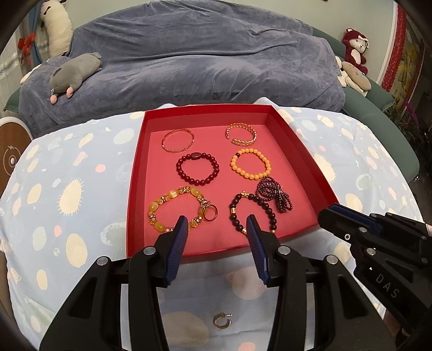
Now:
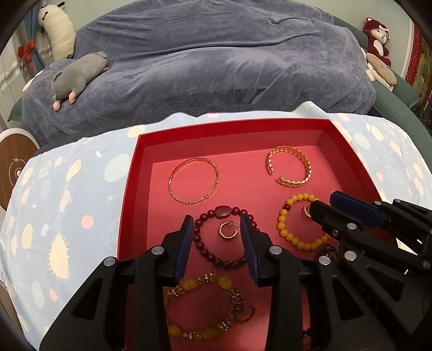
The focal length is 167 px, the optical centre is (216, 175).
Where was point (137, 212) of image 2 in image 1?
[143, 152]
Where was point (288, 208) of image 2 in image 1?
[238, 155]
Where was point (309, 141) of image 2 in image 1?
[258, 121]
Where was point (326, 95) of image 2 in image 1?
[295, 99]
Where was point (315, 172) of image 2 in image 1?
[261, 139]
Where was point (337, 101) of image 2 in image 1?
[305, 104]
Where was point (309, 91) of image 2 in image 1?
[278, 95]
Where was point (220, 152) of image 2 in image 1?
[196, 126]
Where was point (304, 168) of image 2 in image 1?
[252, 135]
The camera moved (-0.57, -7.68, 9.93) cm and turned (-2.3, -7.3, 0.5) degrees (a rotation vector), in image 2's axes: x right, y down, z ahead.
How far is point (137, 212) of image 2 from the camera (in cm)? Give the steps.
In image 1: (143, 152)
Lens distortion: too large to triangulate
Depth ~ 14.0 cm
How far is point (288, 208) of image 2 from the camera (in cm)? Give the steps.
In image 1: (238, 155)
Lens distortion: too large to triangulate
Depth ~ 15.7 cm
